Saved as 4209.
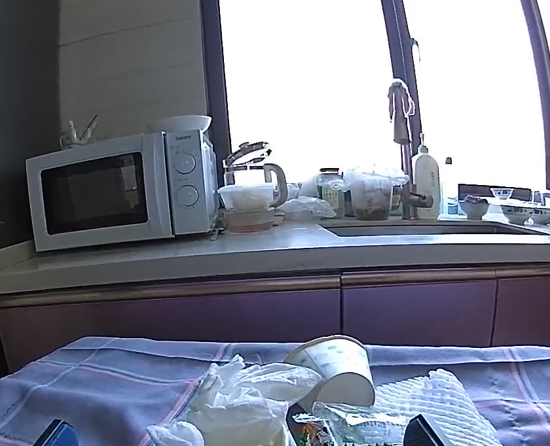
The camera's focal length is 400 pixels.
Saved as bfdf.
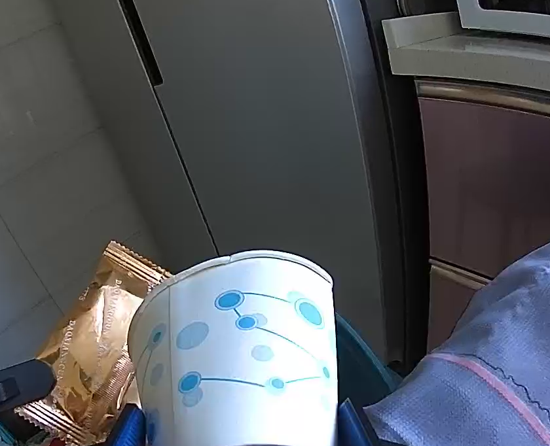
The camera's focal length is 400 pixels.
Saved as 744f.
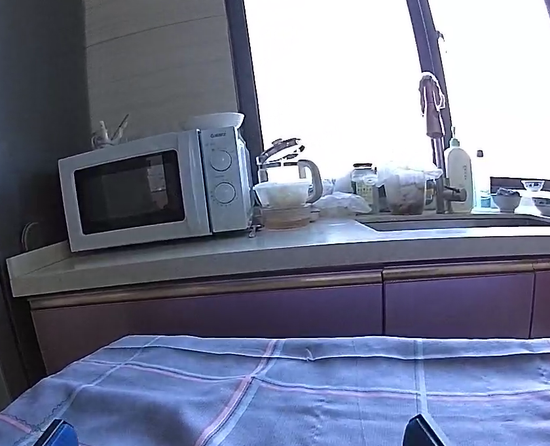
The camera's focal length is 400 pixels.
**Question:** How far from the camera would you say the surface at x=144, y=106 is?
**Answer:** 125.4 cm from the camera.

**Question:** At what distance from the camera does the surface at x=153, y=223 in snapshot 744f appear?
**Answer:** Somewhere near 90.8 cm.

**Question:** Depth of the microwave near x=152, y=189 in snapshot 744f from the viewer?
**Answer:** Its depth is about 90.2 cm.

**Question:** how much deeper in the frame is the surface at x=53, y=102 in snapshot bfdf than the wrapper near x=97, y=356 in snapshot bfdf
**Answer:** The surface at x=53, y=102 in snapshot bfdf sits 90.2 cm further back.

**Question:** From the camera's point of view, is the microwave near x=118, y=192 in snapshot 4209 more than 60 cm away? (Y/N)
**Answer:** Y

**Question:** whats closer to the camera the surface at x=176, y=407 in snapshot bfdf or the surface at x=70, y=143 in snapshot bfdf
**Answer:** That's the surface at x=176, y=407 in snapshot bfdf.

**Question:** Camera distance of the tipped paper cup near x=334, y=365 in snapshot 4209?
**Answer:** The camera is 30.7 cm from the tipped paper cup near x=334, y=365 in snapshot 4209.

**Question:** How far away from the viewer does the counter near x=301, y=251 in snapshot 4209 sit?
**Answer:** Its depth is about 71.4 cm.

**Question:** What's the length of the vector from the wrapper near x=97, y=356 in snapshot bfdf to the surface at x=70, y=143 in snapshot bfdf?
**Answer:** About 116.3 cm apart.

